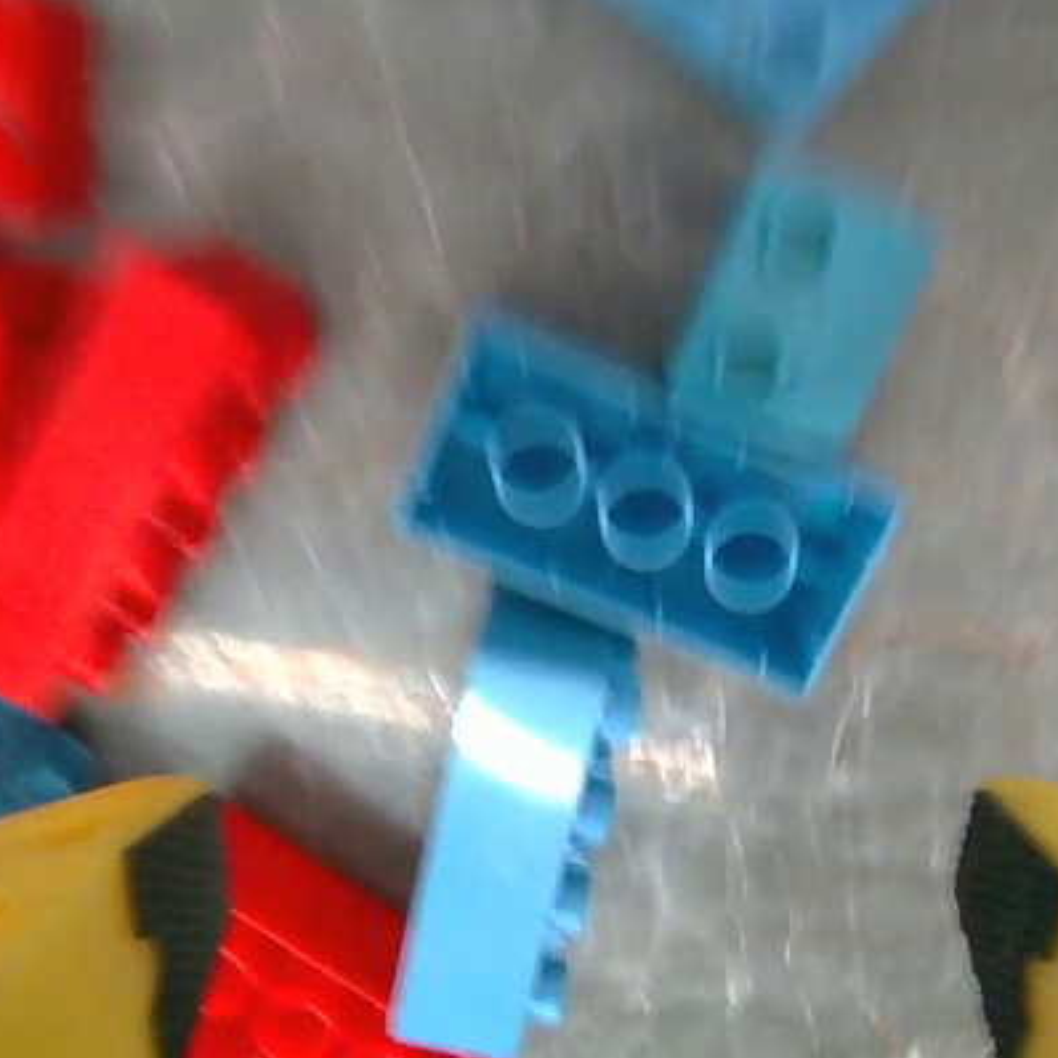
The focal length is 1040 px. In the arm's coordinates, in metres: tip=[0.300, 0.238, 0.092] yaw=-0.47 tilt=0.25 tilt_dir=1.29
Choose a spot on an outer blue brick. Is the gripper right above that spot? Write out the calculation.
Outer blue brick: at (551, 700)
Spot straight below the gripper: (609, 607)
Error right in the image ≈ -0.007 m
Error up in the image ≈ -0.010 m
Image right, in the arm's axes = (cos(yaw), sin(yaw)) = (cos(-0.47), sin(-0.47)) = (0.892, -0.453)
Image up, in the arm's axes = (-sin(yaw), cos(yaw)) = (0.453, 0.892)
Move = error right × image right + error up × image up = -0.007 × (0.892, -0.453) + (-0.010) × (0.453, 0.892) = (-0.011, -0.006) m
Goal = tip + move = (0.300, 0.238) + (-0.011, -0.006) = (0.289, 0.232) m
Length of the move = √((-0.011)² + (-0.006)²) = 0.013 m
Lined up (within 0.02 m)? 0.013 < 0.02, so yes
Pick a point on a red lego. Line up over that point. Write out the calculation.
Red lego: at (179, 362)
Spot straight below the gripper: (609, 607)
Error right in the image ≈ -0.055 m
Error up in the image ≈ 0.035 m
Image right, in the arm's axes = (cos(yaw), sin(yaw)) = (cos(-0.47), sin(-0.47)) = (0.892, -0.453)
Image up, in the arm's axes = (-sin(yaw), cos(yaw)) = (0.453, 0.892)
Move = error right × image right + error up × image up = -0.055 × (0.892, -0.453) + 0.035 × (0.453, 0.892) = (-0.033, 0.056) m
Goal = tip + move = (0.300, 0.238) + (-0.033, 0.056) = (0.267, 0.294) m
Length of the move = √((-0.033)² + 0.056²) = 0.065 m
Lined up before moving (within 0.02 m)? 0.065 ≥ 0.02, so no
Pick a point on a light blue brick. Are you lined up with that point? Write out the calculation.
Light blue brick: at (817, 280)
Spot straight below the gripper: (609, 607)
Error right in the image ≈ 0.027 m
Error up in the image ≈ 0.045 m
Image right, in the arm's axes = (cos(yaw), sin(yaw)) = (cos(-0.47), sin(-0.47)) = (0.892, -0.453)
Image up, in the arm's axes = (-sin(yaw), cos(yaw)) = (0.453, 0.892)
Move = error right × image right + error up × image up = 0.027 × (0.892, -0.453) + 0.045 × (0.453, 0.892) = (0.044, 0.028) m
Goal = tip + move = (0.300, 0.238) + (0.044, 0.028) = (0.344, 0.266) m
Length of the move = √(0.044² + 0.028²) = 0.052 m
Lined up (within 0.02 m)? 0.052 ≥ 0.02, so no
